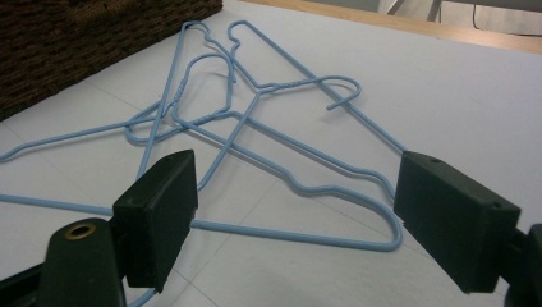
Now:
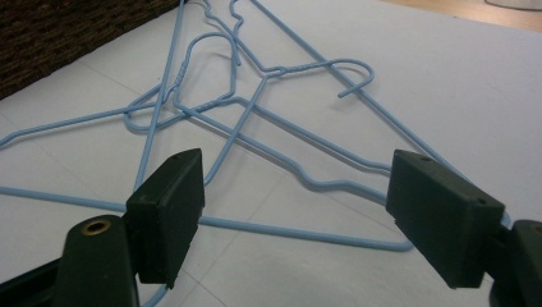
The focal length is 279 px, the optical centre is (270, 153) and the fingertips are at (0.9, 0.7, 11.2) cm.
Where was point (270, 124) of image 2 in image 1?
[262, 136]
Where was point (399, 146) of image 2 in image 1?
[385, 154]
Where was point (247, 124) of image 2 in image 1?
[240, 135]
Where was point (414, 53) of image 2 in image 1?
[400, 70]
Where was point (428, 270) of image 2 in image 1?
[414, 269]
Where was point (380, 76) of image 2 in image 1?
[367, 90]
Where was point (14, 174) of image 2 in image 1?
[18, 183]
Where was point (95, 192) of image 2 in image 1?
[94, 199]
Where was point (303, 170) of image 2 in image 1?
[293, 177]
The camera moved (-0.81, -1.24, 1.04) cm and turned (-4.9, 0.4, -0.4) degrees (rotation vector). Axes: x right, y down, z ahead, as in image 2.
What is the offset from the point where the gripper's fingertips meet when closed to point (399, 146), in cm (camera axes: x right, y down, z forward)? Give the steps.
Match in image 1: (385, 154)
Lens distortion: small
Corrected for the turn = (385, 154) rotated by (4.9, -0.4, 0.4) degrees = (383, 131)
Shift in x = 383 − 399 = -16 px
Pixels from centre = 383 − 270 = 113 px
Depth = (focal length × move right − pixels from centre × move ahead) / shift = (279 × (-0.81) − 113 × 1.04) / (-16) = (-225.99 − 117.52) / (-16) = -343.51 / (-16) = 21.5 cm
Right of the camera = (x − centre x) × depth / focal length = (399 − 270) × 21.5 / 279 = 9.9 cm
Down from the camera = (y − centre y) × depth / focal length = (146 − 153) × 21.5 / 279 = -0.5 cm
Offset = (right, down, depth) − fingertips = (9.9, -0.5, 21.5) − (0.9, 0.7, 11.2) = (9.0, -1.2, 10.3) cm
Between the fingers? no
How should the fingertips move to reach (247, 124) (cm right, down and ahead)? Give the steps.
Match in image 1: (240, 135)
Lens distortion: small
Corrected for the turn = (240, 135) rotated by (4.9, -0.4, 0.4) degrees = (238, 111)
Shift in y = 111 − 124 = -13 px
Pixels from centre = 111 − 153 = -42 px
Depth = (focal length × move down − pixels from centre × move ahead) / shift = (279 × (-1.24) − (-42) × 1.04) / (-13) = (-345.96 − (-43.68)) / (-13) = -302.28 / (-13) = 23.3 cm
Right of the camera = (x − centre x) × depth / focal length = (247 − 270) × 23.3 / 279 = -1.9 cm
Down from the camera = (y − centre y) × depth / focal length = (124 − 153) × 23.3 / 279 = -2.4 cm
Offset = (right, down, depth) − fingertips = (-1.9, -2.4, 23.3) − (0.9, 0.7, 11.2) = (-2.8, -3.1, 12.1) cm
Between the fingers? no
